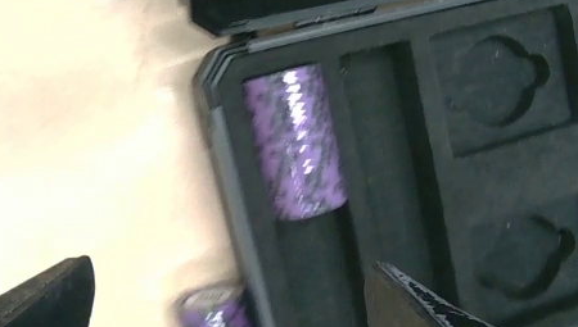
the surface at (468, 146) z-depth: 31.6 centimeters
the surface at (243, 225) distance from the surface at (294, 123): 5.6 centimeters
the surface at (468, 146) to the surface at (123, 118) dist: 19.1 centimeters
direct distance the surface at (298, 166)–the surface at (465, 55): 12.4 centimeters
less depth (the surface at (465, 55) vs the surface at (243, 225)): The surface at (243, 225)
